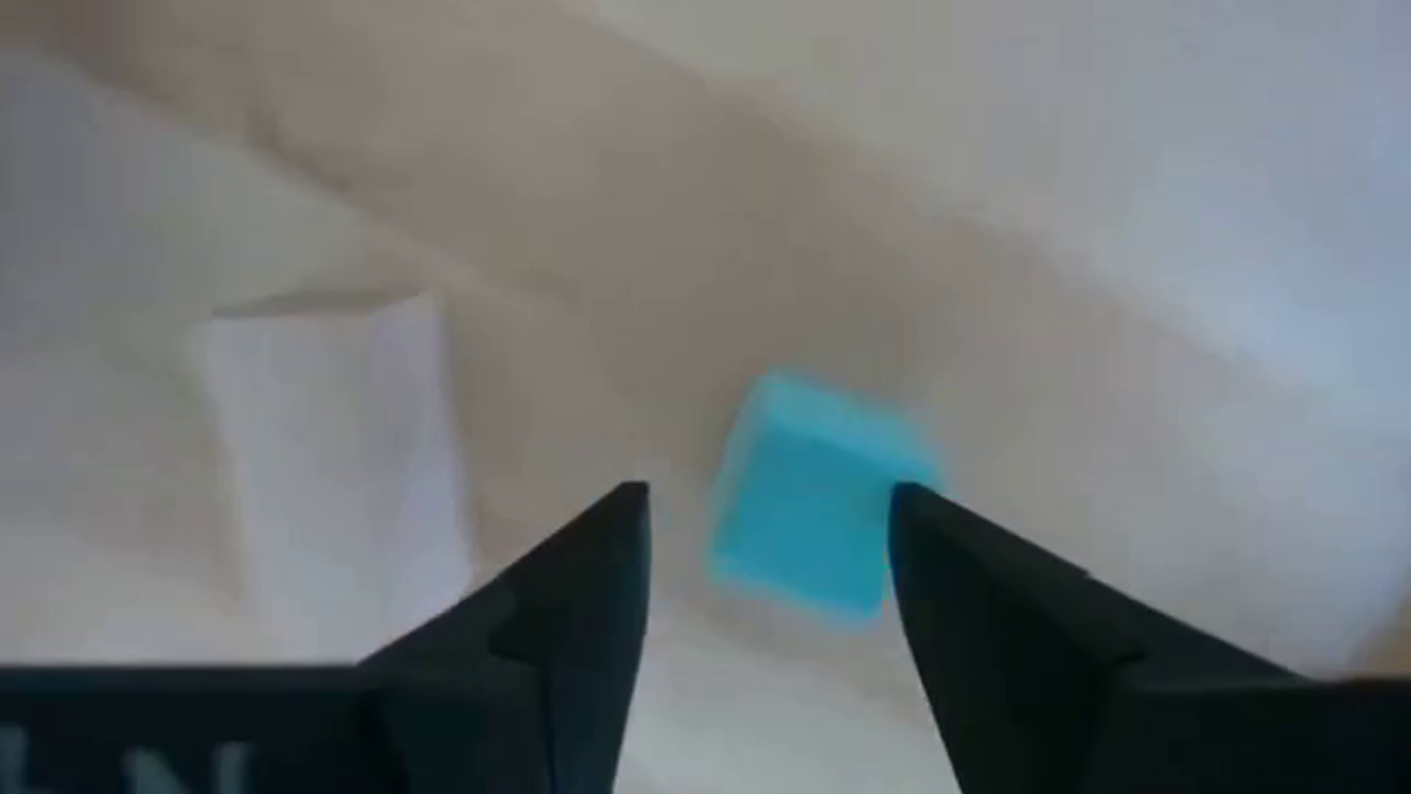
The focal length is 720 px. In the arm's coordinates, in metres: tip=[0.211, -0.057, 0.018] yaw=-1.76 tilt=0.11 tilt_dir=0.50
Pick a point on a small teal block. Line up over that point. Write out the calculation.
Small teal block: at (825, 448)
Going straight down, the gripper lands at: (773, 495)
Offset right in the picture ~ 0.008 m
Offset up in the picture ~ 0.008 m
Picture right, in the arm's axes = (cos(yaw), sin(yaw)) = (cos(-1.76), sin(-1.76)) = (-0.188, -0.982)
Picture up, in the arm's axes = (-sin(yaw), cos(yaw)) = (0.982, -0.188)
Move = offset right * picture right + offset up * picture up = 0.008 * (-0.188, -0.982) + 0.008 * (0.982, -0.188) = (0.006, -0.009) m
New position = tip + move = (0.211, -0.057) + (0.006, -0.009) = (0.217, -0.066) m
Distance to move = sqrt(0.006**2 + (-0.009)**2) = 0.011 m
Lined up before moving (within 0.02 m)? 0.011 < 0.02, so yes
